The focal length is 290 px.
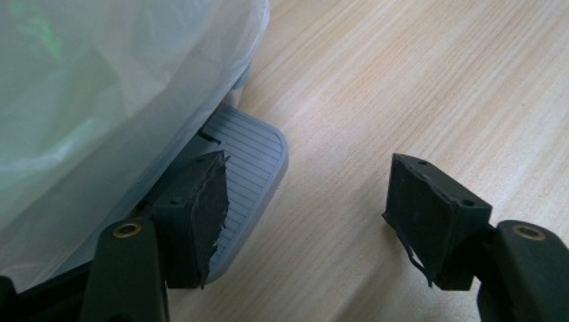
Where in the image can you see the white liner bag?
(101,86)

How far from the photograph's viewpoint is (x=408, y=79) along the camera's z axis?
13.9cm

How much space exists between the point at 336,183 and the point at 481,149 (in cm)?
6.0

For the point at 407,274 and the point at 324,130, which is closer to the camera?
the point at 407,274

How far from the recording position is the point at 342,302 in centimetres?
9.9

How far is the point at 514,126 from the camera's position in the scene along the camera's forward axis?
120 millimetres

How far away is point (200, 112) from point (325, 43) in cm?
10.2

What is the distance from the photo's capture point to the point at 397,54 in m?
0.147

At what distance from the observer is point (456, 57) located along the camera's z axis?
5.56 inches

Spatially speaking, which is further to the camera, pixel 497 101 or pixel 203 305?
pixel 497 101

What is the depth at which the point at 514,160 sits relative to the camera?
0.372 feet

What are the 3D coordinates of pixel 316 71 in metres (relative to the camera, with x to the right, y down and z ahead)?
(0.017, -0.045, 0.149)

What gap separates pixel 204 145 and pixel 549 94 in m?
0.149

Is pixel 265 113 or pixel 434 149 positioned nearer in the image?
pixel 434 149

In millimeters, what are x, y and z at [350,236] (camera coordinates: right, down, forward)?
(25, 29, 109)

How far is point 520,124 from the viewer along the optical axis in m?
0.120

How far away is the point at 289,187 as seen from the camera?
12.1cm

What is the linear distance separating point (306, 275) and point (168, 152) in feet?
0.210
